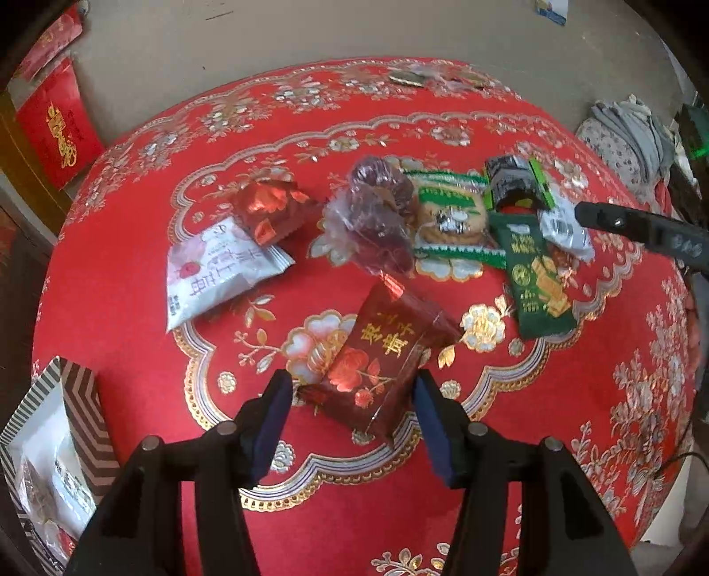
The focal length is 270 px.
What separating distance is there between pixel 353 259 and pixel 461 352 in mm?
81

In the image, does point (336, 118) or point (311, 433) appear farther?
point (336, 118)

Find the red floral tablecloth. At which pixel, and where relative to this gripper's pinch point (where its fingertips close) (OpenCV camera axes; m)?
(132,319), offset (-0.152, -0.024, 0.014)

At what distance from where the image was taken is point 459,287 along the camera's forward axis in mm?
155

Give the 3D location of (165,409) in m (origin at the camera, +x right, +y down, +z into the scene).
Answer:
(-0.107, 0.060, 0.121)

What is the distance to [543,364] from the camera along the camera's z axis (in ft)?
0.436

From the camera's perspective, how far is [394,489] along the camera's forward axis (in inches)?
4.24

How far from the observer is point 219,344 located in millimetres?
139

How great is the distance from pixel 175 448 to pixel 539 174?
29.0cm

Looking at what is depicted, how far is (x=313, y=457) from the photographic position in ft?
0.377

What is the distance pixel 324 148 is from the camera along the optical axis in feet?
0.706

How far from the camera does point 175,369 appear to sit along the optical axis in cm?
13.2

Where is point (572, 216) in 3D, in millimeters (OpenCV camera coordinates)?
(187, -74, 163)

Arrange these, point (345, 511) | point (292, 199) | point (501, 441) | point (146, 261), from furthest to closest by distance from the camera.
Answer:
point (146, 261) → point (292, 199) → point (345, 511) → point (501, 441)

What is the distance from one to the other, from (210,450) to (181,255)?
11.9 centimetres

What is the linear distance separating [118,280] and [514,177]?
1.063ft

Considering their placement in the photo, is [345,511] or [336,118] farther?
[336,118]

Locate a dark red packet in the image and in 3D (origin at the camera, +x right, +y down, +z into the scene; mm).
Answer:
[381, 359], at (13, 22, 108)

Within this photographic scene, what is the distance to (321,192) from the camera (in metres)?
0.188
